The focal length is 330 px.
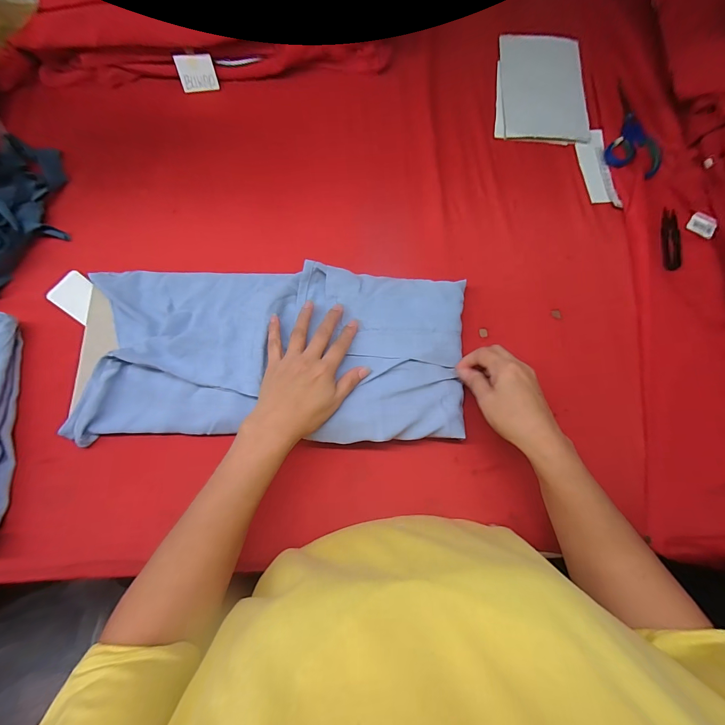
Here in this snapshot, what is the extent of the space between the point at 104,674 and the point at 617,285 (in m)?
0.635

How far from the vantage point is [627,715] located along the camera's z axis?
0.141 metres

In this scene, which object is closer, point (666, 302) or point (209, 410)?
point (209, 410)

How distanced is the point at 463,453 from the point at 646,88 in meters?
0.621

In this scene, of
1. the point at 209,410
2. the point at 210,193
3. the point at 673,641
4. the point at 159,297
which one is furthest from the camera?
the point at 210,193

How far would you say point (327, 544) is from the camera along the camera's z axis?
31.2 cm

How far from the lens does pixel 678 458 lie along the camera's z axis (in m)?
0.399

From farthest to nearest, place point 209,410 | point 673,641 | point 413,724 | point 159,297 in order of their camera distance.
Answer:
1. point 159,297
2. point 209,410
3. point 673,641
4. point 413,724

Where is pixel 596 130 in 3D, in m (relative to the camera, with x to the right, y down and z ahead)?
(0.352, -0.349, 0.503)

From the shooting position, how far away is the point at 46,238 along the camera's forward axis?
1.430ft

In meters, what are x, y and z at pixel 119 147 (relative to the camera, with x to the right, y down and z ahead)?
(-0.348, -0.308, 0.479)

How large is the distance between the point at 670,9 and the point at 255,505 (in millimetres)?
927

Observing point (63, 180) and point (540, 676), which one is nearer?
point (540, 676)

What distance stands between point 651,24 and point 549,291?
49.3 centimetres

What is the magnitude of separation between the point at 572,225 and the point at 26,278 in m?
0.736

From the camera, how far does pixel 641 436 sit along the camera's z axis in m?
0.404

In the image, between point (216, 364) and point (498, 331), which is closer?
point (216, 364)

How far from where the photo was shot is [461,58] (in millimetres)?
525

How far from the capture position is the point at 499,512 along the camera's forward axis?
379 millimetres

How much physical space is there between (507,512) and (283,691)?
0.293m

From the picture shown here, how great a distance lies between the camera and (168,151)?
48.1cm

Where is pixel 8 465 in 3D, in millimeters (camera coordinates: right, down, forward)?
(-399, 116, 377)

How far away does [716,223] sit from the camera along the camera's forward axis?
0.464 meters
